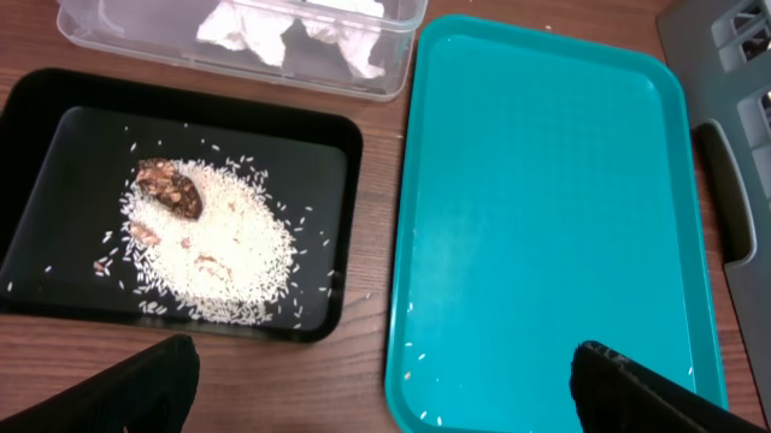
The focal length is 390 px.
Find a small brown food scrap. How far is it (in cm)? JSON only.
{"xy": [162, 182], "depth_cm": 30.4}
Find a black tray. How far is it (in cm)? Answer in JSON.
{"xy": [76, 118], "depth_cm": 32.9}
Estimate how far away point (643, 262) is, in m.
0.380
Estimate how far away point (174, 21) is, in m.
0.357
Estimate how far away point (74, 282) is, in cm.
29.5
